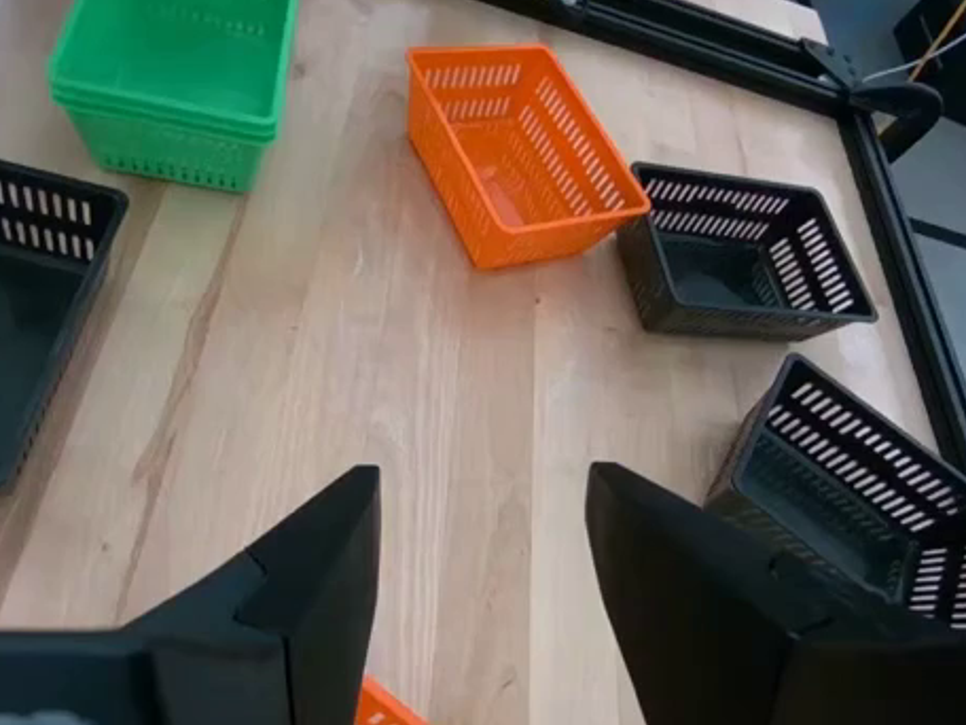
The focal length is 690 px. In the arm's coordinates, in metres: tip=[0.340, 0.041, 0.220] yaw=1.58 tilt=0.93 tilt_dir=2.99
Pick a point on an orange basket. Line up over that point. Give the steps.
Orange basket: at (397, 721)
Where the gripper would land: (328, 682)
Gap right in the picture ~ 0.023 m
Gap up in the picture ~ -0.018 m
Picture right, in the arm's axes = (cos(yaw), sin(yaw)) = (cos(1.58), sin(1.58)) = (-0.009, 1.000)
Picture up, in the arm's axes = (-sin(yaw), cos(yaw)) = (-1.000, -0.009)
Move = gap right * picture right + gap up * picture up = 0.023 * (-0.009, 1.000) + (-0.018) * (-1.000, -0.009) = (0.018, 0.023) m
New position = tip + move = (0.340, 0.041) + (0.018, 0.023) = (0.358, 0.064) m
Distance to move = sqrt(0.018**2 + 0.023**2) = 0.029 m
Lined up to begin with (within 0.02 m)? 0.029 >= 0.02, so no
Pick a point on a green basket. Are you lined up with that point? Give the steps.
Green basket: at (170, 60)
Where the gripper would land: (328, 682)
Gap right in the picture ~ -0.134 m
Gap up in the picture ~ 0.369 m
Picture right, in the arm's axes = (cos(yaw), sin(yaw)) = (cos(1.58), sin(1.58)) = (-0.009, 1.000)
Picture up, in the arm's axes = (-sin(yaw), cos(yaw)) = (-1.000, -0.009)
Move = gap right * picture right + gap up * picture up = -0.134 * (-0.009, 1.000) + 0.369 * (-1.000, -0.009) = (-0.368, -0.137) m
New position = tip + move = (0.340, 0.041) + (-0.368, -0.137) = (-0.028, -0.096) m
Distance to move = sqrt((-0.368)**2 + (-0.137)**2) = 0.393 m
Lined up (within 0.02 m)? 0.393 >= 0.02, so no
